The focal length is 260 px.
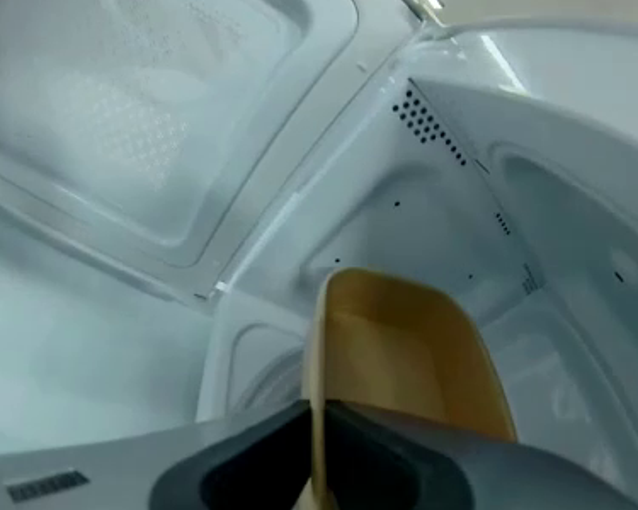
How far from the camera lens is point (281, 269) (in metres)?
0.18

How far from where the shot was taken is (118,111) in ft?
0.35

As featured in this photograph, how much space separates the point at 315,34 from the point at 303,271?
0.14 metres

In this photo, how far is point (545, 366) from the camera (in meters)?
0.18

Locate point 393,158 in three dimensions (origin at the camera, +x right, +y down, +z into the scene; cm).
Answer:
(4.1, -5.3, 13.4)

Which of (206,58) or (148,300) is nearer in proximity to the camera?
(206,58)

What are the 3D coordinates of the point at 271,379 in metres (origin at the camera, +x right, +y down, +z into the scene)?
(-0.032, 0.085, 0.161)

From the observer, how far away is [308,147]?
0.438 feet

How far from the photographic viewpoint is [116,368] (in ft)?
0.45

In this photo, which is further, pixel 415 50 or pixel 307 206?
pixel 307 206

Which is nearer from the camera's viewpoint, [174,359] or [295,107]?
[295,107]

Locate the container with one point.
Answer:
(407, 357)

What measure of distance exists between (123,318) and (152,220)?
8.3 cm

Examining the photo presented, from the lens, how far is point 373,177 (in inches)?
5.58

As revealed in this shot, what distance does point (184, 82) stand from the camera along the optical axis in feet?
0.35

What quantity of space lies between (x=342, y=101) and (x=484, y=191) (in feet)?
0.34

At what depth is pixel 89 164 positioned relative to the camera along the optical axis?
0.12 m

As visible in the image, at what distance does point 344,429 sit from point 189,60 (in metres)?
0.18
